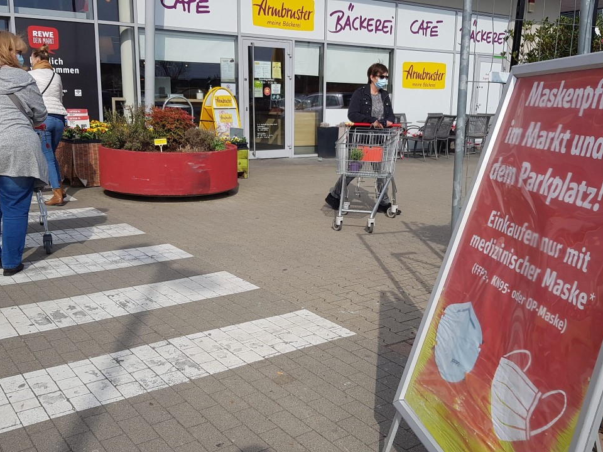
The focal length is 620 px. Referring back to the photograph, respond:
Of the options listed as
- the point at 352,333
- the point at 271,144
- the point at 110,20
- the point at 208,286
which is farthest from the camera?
the point at 271,144

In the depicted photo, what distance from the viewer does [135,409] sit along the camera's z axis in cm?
344

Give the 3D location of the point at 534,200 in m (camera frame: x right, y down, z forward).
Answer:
(0.87, -0.09, 2.29)

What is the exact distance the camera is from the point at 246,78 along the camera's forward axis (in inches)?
547

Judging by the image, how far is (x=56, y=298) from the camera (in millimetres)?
5164

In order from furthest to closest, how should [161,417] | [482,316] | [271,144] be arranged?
[271,144] > [161,417] > [482,316]

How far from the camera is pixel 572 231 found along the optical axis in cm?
206

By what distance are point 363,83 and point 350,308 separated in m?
12.1

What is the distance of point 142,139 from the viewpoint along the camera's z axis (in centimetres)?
906

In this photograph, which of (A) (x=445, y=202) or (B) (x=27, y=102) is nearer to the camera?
(B) (x=27, y=102)

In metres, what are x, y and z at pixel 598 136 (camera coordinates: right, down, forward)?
(0.99, -0.30, 2.05)

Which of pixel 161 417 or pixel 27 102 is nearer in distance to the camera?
pixel 161 417

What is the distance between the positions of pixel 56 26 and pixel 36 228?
18.2 ft

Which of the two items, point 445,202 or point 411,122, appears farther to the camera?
point 411,122

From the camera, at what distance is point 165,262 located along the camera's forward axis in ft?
20.4

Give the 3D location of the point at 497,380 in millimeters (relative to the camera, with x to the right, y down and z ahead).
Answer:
(710, 558, 2227)

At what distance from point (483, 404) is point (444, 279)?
59cm

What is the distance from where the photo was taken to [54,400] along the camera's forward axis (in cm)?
352

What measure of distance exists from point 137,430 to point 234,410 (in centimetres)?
53

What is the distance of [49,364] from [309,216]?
5021mm

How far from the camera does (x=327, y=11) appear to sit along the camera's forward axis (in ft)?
49.0

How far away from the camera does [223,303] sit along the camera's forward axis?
16.7ft

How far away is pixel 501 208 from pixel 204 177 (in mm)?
6977
